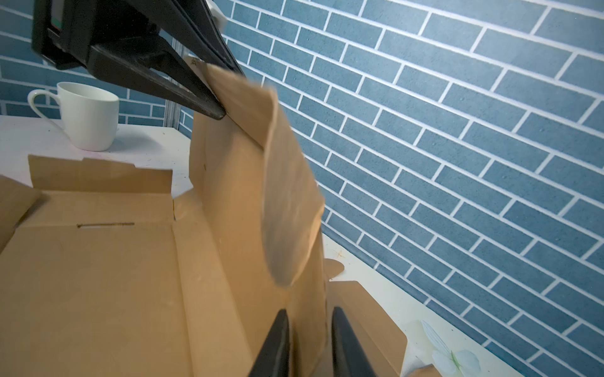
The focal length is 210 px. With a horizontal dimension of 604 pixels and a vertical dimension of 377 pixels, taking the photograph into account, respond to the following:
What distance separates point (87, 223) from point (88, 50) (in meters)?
0.232

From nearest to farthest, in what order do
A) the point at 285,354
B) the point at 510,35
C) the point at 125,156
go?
1. the point at 285,354
2. the point at 510,35
3. the point at 125,156

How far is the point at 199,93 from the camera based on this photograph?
0.542 feet

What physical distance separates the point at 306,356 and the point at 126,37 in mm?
207

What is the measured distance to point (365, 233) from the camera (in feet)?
1.695

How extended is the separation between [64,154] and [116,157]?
7.2cm

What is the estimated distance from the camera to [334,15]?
0.456 metres

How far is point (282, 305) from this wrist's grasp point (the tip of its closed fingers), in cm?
5.4

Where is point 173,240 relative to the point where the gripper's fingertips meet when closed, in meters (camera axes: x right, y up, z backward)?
(-0.179, -0.004, -0.192)

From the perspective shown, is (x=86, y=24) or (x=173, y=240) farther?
(x=173, y=240)

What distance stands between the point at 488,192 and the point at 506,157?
6.2cm

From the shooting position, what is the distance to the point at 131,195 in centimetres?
31.9

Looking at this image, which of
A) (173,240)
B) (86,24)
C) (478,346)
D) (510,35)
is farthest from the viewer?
(478,346)

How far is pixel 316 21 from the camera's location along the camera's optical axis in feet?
1.561

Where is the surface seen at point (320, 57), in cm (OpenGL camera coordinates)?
(3.1, 30.0, -48.7)

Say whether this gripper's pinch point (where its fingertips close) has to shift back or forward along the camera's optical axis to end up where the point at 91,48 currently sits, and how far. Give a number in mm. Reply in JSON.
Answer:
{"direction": "forward", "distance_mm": 30}

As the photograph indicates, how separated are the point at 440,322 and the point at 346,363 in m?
0.478

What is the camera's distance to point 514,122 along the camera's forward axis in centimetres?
36.1

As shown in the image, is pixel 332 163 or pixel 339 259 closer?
pixel 339 259

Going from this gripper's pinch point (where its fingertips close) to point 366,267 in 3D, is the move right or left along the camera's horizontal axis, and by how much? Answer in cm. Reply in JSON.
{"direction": "right", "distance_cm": 13.3}

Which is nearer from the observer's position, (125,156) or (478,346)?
(478,346)

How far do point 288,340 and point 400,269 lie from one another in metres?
0.478

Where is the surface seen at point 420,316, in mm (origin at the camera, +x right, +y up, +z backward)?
(221, -218, -418)

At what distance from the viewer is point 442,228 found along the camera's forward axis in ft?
1.441

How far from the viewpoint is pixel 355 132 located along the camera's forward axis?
48.1 centimetres

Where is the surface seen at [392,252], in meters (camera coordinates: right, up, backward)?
(0.197, -0.120, -0.495)

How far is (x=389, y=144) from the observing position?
454mm
